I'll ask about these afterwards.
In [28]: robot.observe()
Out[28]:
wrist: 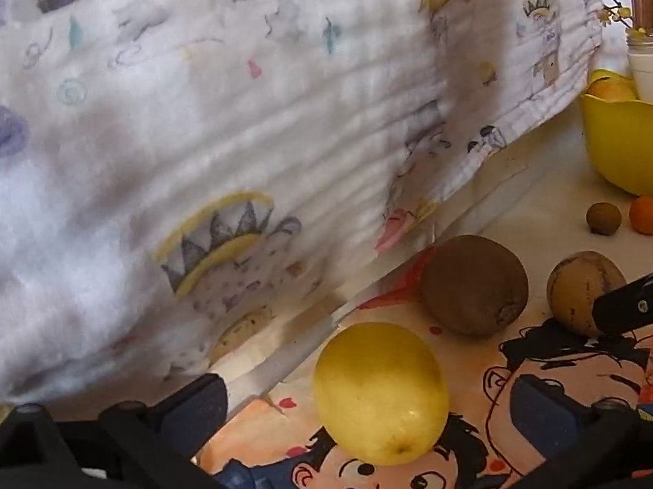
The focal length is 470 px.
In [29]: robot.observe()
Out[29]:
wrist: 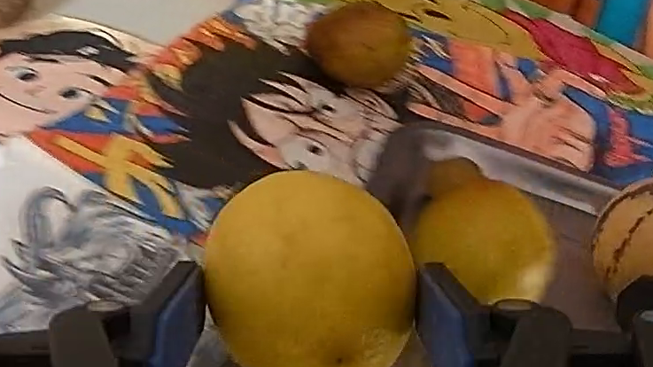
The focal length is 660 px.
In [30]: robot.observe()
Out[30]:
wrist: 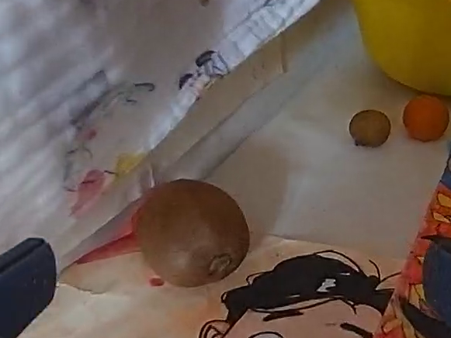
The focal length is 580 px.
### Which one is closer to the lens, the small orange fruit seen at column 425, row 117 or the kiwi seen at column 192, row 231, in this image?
kiwi

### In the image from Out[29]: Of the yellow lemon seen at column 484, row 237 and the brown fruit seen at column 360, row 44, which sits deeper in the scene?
brown fruit

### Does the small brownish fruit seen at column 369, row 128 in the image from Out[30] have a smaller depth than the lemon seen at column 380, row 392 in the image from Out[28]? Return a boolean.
False

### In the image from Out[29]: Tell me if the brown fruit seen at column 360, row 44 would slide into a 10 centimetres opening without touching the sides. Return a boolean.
True

